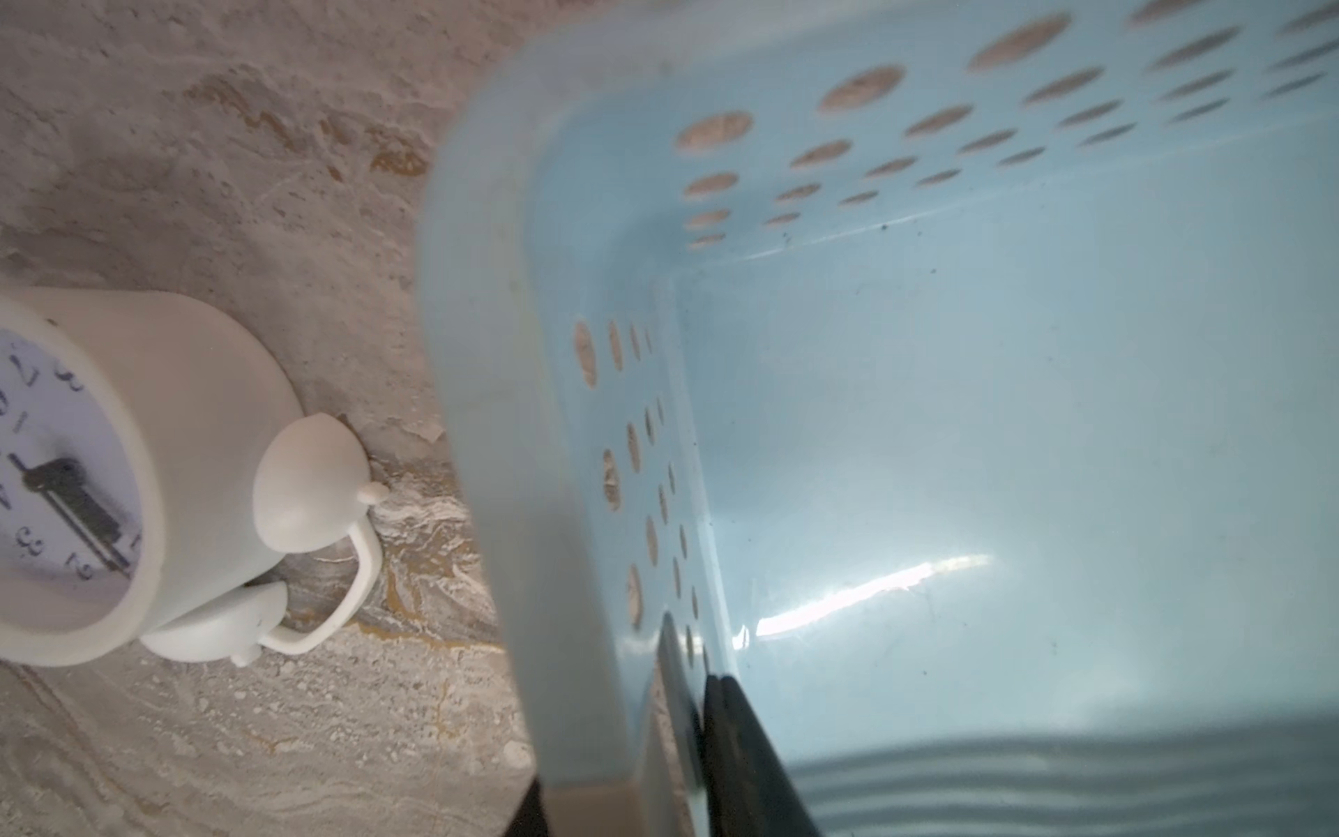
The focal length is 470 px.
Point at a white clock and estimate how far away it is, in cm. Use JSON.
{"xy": [169, 472], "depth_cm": 10.3}
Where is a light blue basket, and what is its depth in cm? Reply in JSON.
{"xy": [899, 277], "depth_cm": 11.5}
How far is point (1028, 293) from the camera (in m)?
0.113
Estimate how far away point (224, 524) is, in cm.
11.4
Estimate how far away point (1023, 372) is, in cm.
11.6
